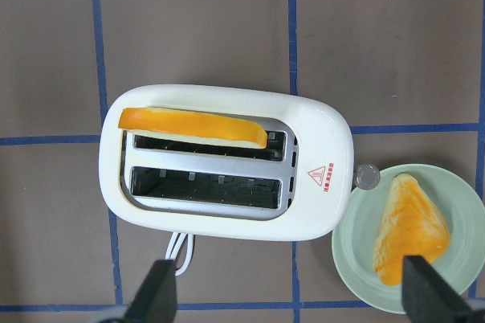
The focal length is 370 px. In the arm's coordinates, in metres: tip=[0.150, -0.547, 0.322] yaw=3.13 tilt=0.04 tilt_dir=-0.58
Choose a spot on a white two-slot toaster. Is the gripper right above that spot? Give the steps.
White two-slot toaster: at (284, 192)
Going straight down, the gripper lands at: (279, 185)
Error right in the image ≈ 0.004 m
Error up in the image ≈ -0.007 m
Image right, in the arm's axes = (cos(yaw), sin(yaw)) = (cos(3.13), sin(3.13)) = (-1.000, 0.012)
Image up, in the arm's axes = (-sin(yaw), cos(yaw)) = (-0.012, -1.000)
Move = error right × image right + error up × image up = 0.004 × (-1.000, 0.012) + (-0.007) × (-0.012, -1.000) = (-0.004, 0.007) m
New position = tip + move = (0.150, -0.547) + (-0.004, 0.007) = (0.146, -0.540) m
Distance to move = √((-0.004)² + 0.007²) = 0.008 m
Lined up (within 0.02 m)? 0.008 < 0.02, so yes
